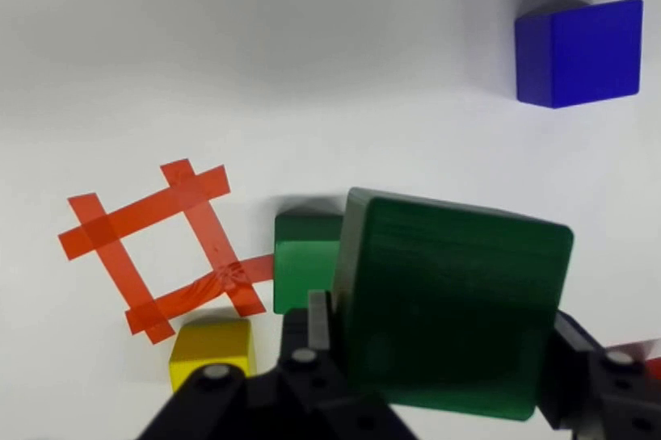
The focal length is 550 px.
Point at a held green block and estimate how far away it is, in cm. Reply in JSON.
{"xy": [455, 305], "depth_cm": 13.6}
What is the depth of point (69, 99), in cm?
33.0
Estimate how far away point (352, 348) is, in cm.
13.8
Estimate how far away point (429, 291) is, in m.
0.135
